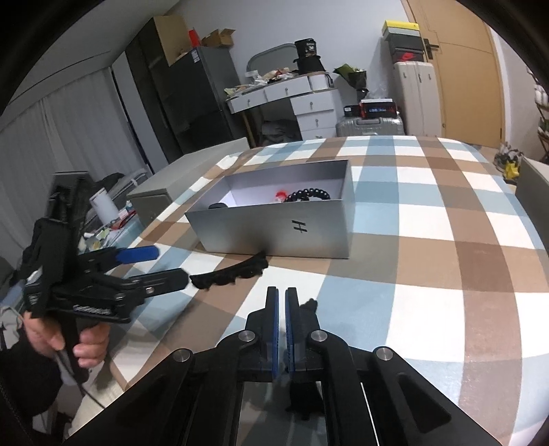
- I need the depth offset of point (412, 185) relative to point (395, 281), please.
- Around 10 centimeters deeper.
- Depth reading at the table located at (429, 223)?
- It's about 19 centimeters away.
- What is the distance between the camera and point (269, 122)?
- Roughly 188 centimeters.
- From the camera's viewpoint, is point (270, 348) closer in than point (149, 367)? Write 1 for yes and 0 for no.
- 1
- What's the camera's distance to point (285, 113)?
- That's 192 centimeters.
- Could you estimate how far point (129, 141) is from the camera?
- Estimated at 244 centimeters.
